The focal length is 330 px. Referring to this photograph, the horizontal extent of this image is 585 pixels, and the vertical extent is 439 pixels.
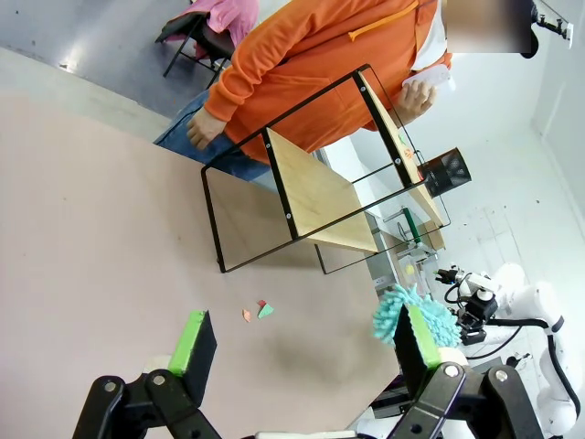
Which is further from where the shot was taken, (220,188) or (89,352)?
(220,188)

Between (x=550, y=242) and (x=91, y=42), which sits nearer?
(x=91, y=42)

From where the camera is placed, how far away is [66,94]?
4.276 ft

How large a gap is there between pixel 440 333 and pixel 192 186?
0.526 m

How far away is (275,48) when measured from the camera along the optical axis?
54.5 centimetres

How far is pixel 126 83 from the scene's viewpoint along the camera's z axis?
5.646 ft

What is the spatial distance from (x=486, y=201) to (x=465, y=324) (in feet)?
11.324

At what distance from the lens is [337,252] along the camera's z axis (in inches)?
41.08

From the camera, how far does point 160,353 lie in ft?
1.247

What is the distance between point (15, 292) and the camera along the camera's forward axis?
0.825ft

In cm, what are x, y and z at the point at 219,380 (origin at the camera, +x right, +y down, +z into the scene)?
(-11.7, 21.2, 44.5)

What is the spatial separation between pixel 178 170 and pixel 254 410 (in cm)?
43.3

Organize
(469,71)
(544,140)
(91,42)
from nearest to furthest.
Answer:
(91,42) → (469,71) → (544,140)

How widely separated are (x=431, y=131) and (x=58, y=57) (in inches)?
133.00

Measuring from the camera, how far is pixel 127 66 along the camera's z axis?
1.753 m

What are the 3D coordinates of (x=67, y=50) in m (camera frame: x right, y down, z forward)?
(-1.320, -1.053, 1.326)

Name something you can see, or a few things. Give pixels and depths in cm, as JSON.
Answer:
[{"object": "shelf", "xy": [315, 187], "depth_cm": 62.5}, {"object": "scraps", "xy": [264, 311], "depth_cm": 60.6}]

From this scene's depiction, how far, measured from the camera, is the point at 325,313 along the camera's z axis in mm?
808
